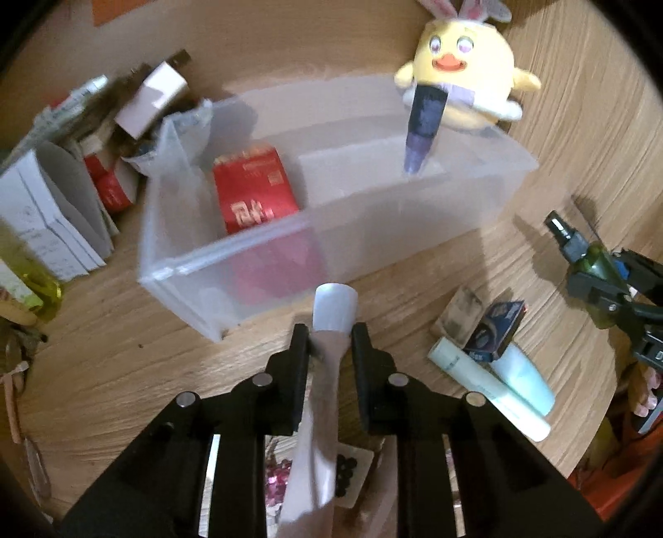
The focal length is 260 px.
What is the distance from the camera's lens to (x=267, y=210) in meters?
0.176

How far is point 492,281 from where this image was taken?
16.7 cm

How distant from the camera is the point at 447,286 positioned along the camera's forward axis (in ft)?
0.540

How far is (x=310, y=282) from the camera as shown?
14.1 centimetres

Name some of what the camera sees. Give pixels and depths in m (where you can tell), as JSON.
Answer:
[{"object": "white cap", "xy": [333, 308], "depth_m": 0.119}, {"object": "clear plastic organizer box", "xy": [257, 248]}, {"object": "red packet", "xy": [254, 192], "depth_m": 0.176}, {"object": "dark purple tube", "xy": [422, 128], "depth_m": 0.174}]

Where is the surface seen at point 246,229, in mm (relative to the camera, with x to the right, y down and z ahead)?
(-60, -27, 172)

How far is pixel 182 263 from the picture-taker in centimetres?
7.9

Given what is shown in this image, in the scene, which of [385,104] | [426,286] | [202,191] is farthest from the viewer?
[385,104]

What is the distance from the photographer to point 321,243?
0.363 feet

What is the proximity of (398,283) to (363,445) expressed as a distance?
0.104 metres

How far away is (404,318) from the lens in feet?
0.499

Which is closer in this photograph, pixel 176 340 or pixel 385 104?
pixel 176 340

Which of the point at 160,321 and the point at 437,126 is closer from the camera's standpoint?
the point at 160,321

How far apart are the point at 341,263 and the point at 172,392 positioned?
0.428 feet

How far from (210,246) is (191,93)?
268 millimetres

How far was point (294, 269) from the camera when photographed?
0.120 metres

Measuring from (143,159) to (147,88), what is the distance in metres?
0.069

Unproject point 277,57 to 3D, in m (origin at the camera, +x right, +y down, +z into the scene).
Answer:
(-0.066, -0.260, 0.230)
